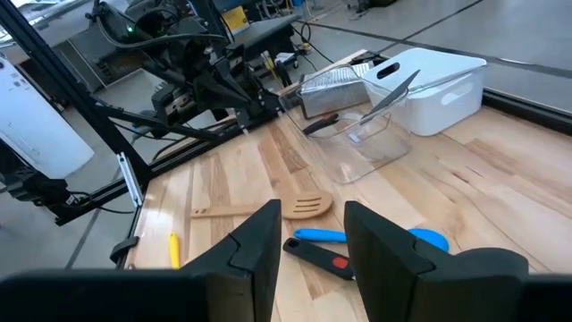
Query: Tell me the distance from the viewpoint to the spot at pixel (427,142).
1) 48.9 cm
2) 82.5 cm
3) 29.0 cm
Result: 1
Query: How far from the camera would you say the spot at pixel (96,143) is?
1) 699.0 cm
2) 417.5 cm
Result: 2
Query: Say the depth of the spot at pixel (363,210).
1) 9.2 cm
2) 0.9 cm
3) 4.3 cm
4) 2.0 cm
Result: 1
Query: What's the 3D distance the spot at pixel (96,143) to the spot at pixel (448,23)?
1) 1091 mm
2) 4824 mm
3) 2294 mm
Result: 2
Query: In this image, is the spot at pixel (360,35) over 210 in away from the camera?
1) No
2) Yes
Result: 1
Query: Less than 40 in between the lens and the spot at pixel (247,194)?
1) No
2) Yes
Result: 2
